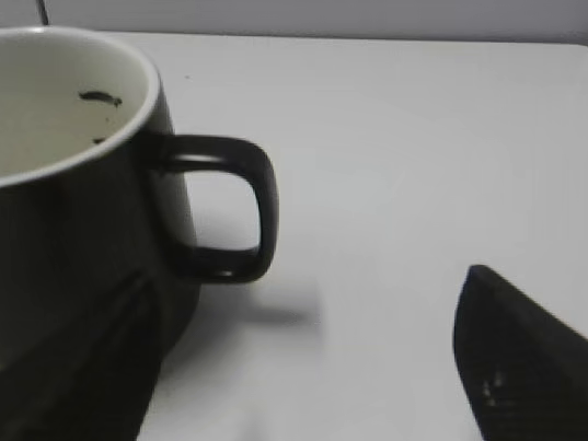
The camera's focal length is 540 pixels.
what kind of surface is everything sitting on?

a plain white surface

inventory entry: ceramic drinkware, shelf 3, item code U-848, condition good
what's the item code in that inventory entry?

U-848

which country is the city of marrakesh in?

marrakesh is in morocco.

How much deeper does the handle @ (229, 206) sit in the image than the mug @ (54, 234)? Roughly is fine.

Looks like 106 mm.

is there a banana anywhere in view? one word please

no

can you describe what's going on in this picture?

a dark mug with a pale inside sits on the left, with its handle pointing right. it's on a plain white surface, and blurry dark shapes that look like gripper fingers poke in at the bottom. there are a couple of dark marks on the inside of the mug.

